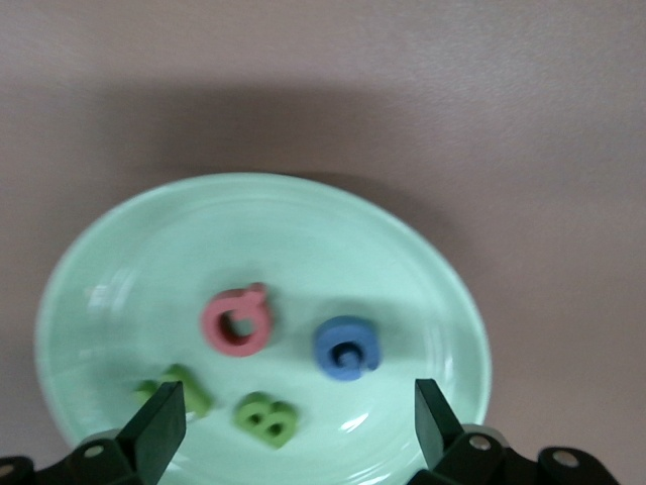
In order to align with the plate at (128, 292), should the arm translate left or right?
Left
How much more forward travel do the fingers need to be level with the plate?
2.0cm
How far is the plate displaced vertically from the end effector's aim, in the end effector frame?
Up 3.6cm
